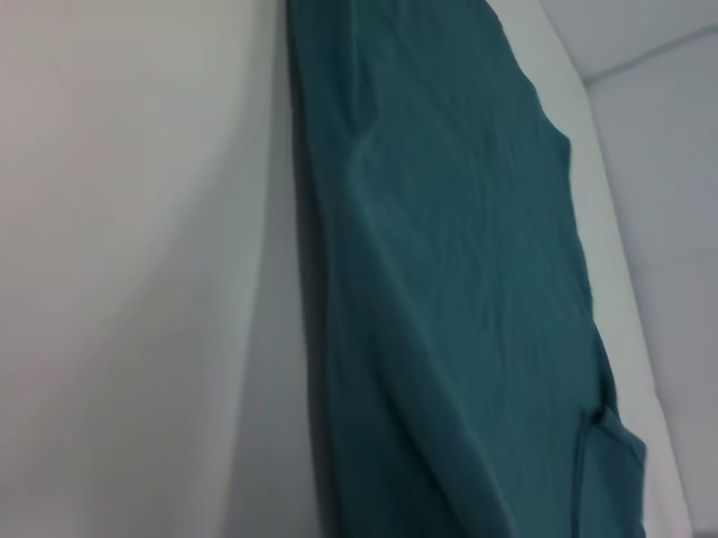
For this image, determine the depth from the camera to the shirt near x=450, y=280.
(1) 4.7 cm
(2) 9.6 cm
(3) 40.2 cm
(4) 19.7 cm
(3)

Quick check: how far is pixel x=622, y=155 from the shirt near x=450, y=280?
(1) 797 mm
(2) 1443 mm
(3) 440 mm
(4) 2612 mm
(1)

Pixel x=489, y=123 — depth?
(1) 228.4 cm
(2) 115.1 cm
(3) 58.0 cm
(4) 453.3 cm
(3)

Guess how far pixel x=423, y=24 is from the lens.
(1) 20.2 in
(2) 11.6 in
(1)

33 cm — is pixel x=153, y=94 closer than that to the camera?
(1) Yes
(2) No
(1)

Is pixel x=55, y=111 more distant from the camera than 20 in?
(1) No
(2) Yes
(1)

